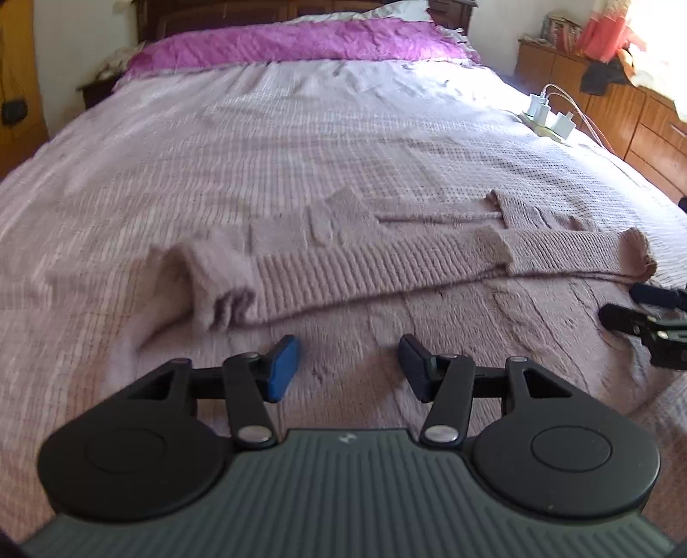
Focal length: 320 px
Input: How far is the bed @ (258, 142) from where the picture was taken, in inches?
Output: around 15.9 inches
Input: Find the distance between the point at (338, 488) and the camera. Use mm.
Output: around 47 millimetres
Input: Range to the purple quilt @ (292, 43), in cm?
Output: around 110.6 centimetres
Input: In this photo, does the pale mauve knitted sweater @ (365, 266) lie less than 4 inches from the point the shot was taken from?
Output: no
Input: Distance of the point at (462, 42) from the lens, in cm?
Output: around 145.1 centimetres
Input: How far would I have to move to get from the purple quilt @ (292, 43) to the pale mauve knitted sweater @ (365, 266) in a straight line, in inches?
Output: around 52.5 inches
